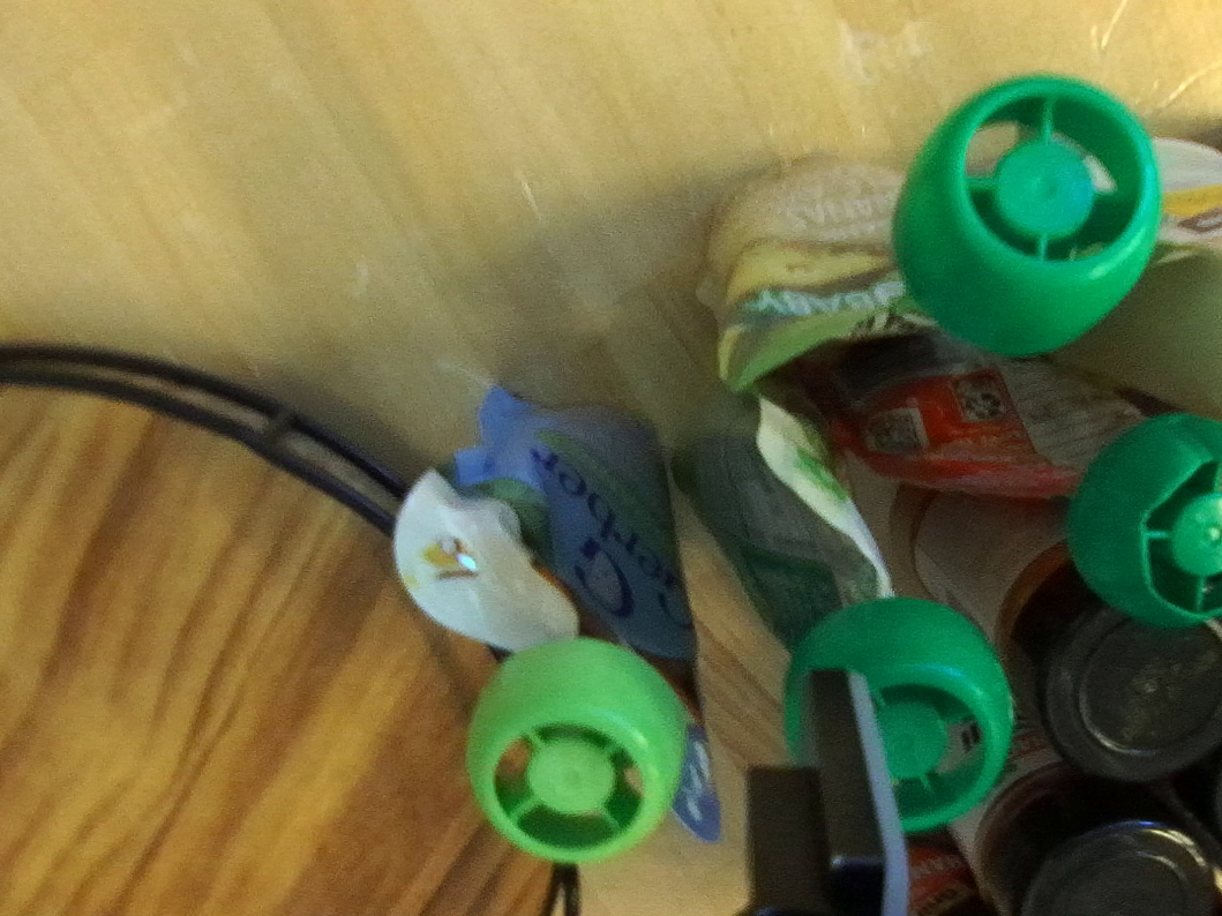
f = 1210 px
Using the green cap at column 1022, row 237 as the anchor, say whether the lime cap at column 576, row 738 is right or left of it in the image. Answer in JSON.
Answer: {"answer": "left"}
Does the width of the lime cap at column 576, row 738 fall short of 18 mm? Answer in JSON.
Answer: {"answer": false}
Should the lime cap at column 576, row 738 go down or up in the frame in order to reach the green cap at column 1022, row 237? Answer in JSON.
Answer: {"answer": "up"}
